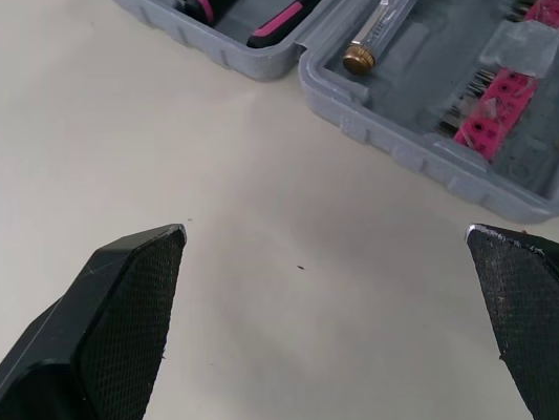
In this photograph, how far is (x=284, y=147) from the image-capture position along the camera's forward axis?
7.05 inches

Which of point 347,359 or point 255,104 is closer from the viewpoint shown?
point 347,359

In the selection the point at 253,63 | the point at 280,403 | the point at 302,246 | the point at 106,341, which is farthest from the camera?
the point at 253,63

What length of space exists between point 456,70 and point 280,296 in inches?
5.07

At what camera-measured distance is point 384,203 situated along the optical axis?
16.6cm

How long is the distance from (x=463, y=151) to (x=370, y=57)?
0.059 metres

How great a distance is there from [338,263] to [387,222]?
0.026 metres

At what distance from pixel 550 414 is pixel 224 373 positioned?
0.329 ft

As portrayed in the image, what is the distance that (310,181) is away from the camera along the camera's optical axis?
17.2 centimetres

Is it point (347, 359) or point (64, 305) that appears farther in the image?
point (347, 359)

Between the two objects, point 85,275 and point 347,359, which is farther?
point 347,359

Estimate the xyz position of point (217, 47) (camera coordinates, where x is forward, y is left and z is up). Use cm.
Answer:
(18.9, 2.8, 7.5)

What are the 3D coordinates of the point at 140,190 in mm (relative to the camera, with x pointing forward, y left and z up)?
(173, 58, 8)

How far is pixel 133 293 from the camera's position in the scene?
7.2cm

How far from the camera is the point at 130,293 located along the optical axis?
0.071m

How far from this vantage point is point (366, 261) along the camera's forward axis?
15.7 centimetres

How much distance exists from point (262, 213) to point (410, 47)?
0.347 feet

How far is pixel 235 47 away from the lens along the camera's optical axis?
0.180 meters

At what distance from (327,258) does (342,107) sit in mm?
60

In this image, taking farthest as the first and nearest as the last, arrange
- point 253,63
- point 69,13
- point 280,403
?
point 69,13 → point 253,63 → point 280,403

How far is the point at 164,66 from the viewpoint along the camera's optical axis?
0.657 feet

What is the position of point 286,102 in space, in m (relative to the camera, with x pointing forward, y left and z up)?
(0.190, -0.004, 0.050)

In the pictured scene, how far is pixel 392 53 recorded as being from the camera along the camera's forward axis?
18.9 centimetres
